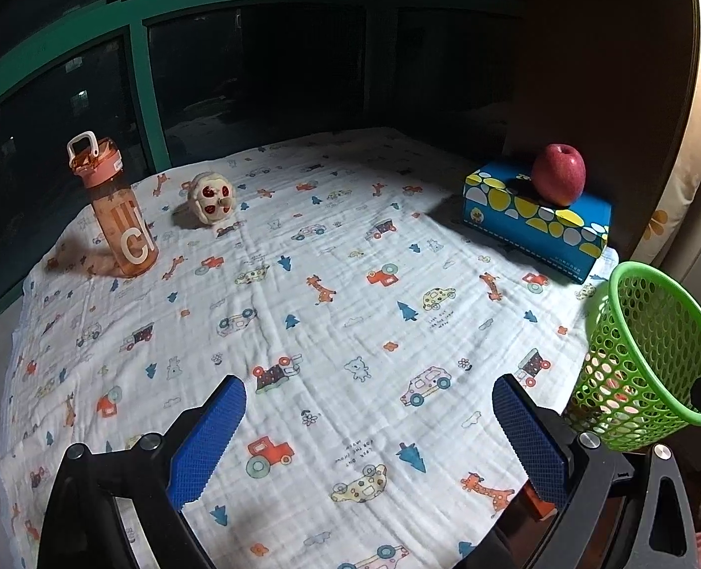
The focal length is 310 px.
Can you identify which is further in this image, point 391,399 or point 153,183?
point 153,183

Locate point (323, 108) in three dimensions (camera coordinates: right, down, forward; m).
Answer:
(-0.078, -0.473, 0.723)

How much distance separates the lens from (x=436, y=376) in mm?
277

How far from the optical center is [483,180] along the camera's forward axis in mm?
397

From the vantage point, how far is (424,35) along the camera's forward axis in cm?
59.5

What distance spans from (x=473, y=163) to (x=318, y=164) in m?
0.368

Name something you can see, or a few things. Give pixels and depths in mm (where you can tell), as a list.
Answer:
- red apple (559, 172): 307 mm
- small skull-like toy (211, 197): 441 mm
- patterned cloth (318, 302): 352 mm
- orange water bottle (119, 212)
- blue tissue box (537, 222): 353 mm

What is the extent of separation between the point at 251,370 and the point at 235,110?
0.591 meters

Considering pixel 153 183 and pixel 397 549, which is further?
pixel 153 183

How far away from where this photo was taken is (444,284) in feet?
1.200

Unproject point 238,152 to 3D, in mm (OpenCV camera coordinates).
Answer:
(-268, -314, 648)

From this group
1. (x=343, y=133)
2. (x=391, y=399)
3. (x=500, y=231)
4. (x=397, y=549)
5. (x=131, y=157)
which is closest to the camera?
(x=397, y=549)

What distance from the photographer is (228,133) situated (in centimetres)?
60.8

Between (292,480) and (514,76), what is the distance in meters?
0.655

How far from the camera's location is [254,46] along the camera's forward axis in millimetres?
506

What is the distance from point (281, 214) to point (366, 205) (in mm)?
144

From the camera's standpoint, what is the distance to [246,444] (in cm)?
23.1

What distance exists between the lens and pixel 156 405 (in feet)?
0.830
